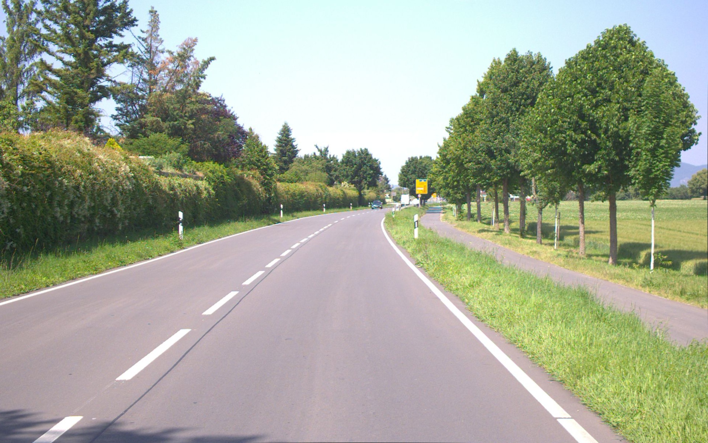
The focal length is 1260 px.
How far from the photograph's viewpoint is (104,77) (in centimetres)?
6893

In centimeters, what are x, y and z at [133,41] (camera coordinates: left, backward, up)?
(1221, -7077, 977)

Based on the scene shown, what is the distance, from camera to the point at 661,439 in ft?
25.4

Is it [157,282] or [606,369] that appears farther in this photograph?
[157,282]

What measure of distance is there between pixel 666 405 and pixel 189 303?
433 inches

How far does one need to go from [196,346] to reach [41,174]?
18.3 m

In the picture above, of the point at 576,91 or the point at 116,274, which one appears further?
the point at 576,91

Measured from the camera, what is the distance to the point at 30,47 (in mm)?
68626

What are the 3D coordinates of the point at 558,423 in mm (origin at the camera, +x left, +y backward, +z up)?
(-1439, -8789, -1423)

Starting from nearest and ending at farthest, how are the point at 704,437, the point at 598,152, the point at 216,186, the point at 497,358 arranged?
the point at 704,437
the point at 497,358
the point at 598,152
the point at 216,186

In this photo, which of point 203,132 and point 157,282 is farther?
point 203,132

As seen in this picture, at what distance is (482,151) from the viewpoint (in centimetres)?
7538

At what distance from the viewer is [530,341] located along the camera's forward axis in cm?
1305

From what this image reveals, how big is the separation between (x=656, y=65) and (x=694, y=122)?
2.44 m

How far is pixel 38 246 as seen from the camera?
30507mm

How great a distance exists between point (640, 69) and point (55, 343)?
1356 inches

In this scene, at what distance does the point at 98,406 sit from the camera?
365 inches

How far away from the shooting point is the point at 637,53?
147 ft

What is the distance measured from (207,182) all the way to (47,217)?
26469mm

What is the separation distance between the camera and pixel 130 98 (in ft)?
233

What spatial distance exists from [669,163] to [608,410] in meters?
31.9

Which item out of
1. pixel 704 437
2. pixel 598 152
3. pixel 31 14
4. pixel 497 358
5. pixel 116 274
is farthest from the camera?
pixel 31 14

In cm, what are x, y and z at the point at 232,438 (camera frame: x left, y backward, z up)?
(77, -813, -141)
